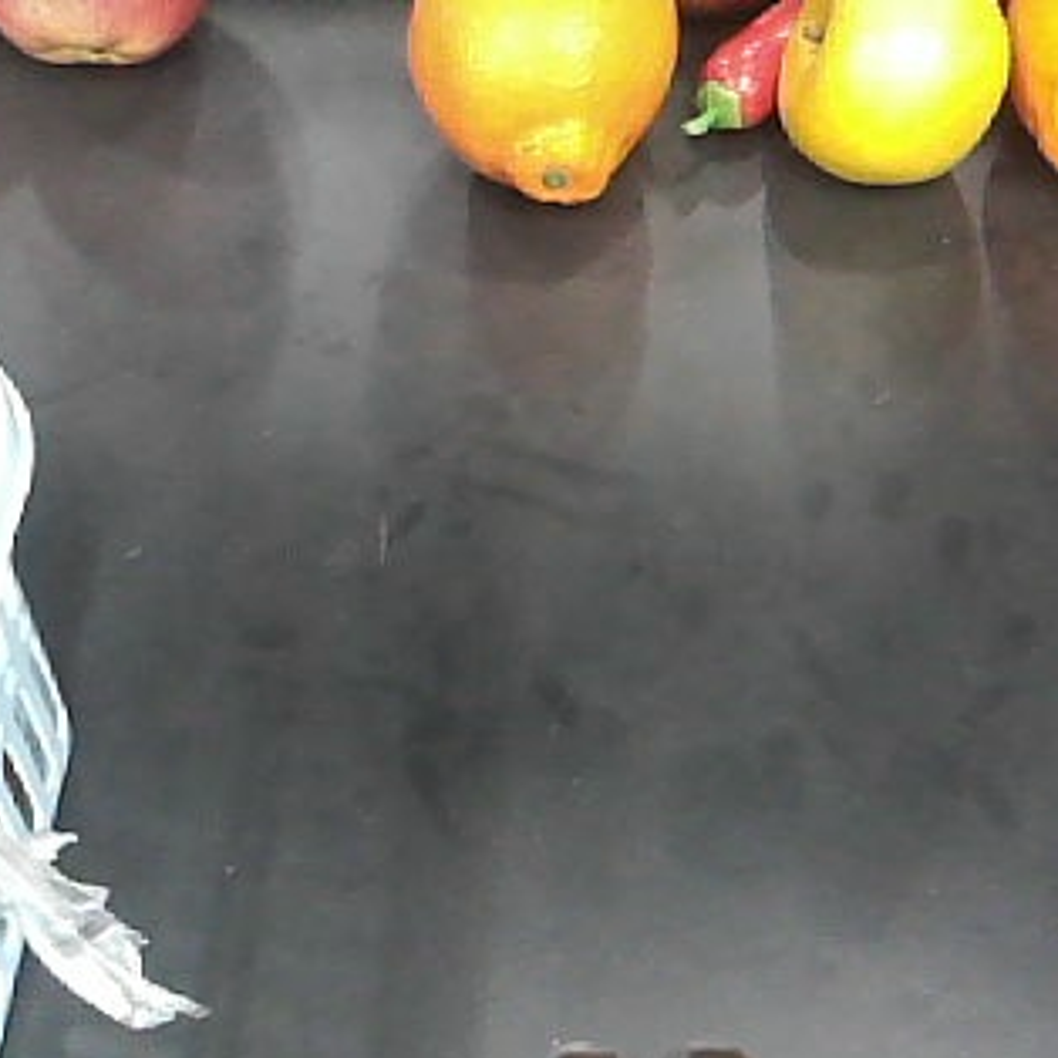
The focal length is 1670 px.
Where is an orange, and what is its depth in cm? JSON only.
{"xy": [544, 92], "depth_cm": 57.0}
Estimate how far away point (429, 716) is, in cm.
51.9
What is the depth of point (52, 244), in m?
0.610
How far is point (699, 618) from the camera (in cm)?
54.2
